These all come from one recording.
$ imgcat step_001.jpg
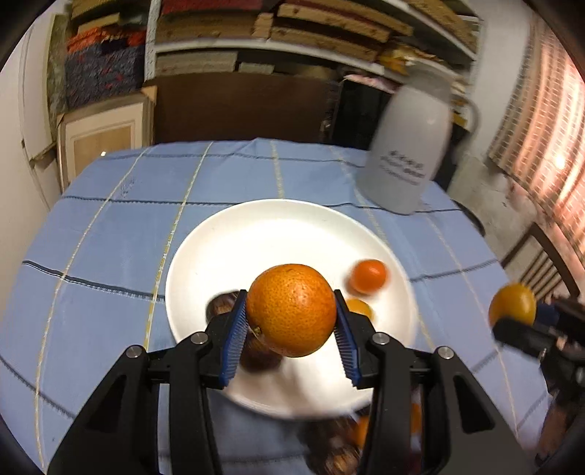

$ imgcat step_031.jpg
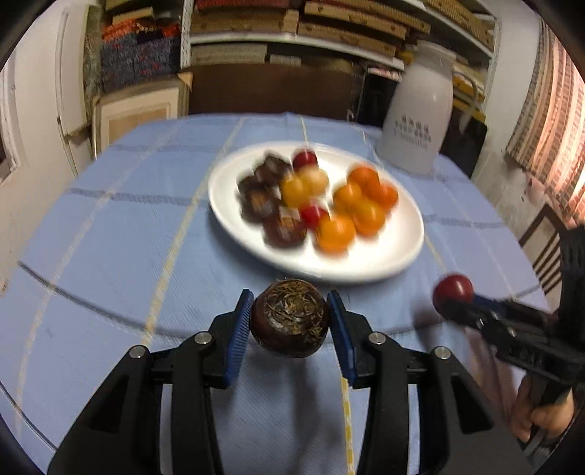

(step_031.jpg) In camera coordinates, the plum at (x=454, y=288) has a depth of 14.7 cm.
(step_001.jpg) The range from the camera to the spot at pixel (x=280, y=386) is 16.2 cm.
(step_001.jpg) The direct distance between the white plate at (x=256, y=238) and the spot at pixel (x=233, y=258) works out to 4.2 cm.
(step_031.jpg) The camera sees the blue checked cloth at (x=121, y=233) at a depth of 21.3 cm.
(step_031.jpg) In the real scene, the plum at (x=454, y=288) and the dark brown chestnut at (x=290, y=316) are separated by 14.4 cm, point to point.
